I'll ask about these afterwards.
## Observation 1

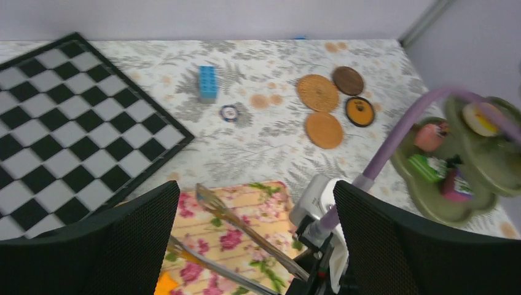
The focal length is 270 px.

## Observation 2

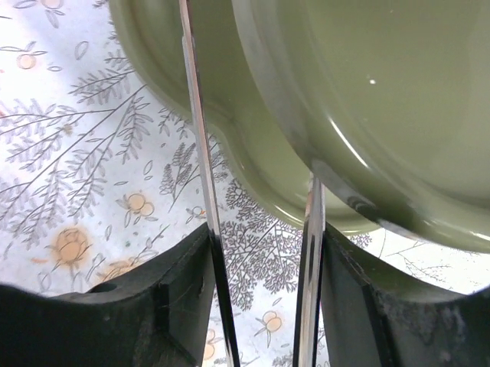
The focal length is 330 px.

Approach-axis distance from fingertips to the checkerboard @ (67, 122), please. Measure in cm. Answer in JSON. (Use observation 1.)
{"value_cm": 22.3}
